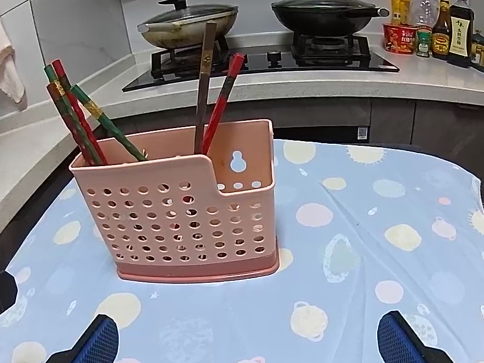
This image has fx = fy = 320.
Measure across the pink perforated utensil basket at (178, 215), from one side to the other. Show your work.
Physical span ~ 15.8 cm
Edge pixels: (169, 129), (185, 281)
Span in the image = sqrt((185 - 169)**2 + (281 - 129)**2) = 153 px
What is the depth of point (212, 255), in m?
0.317
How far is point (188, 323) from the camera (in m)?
0.295
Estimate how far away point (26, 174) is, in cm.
47.7
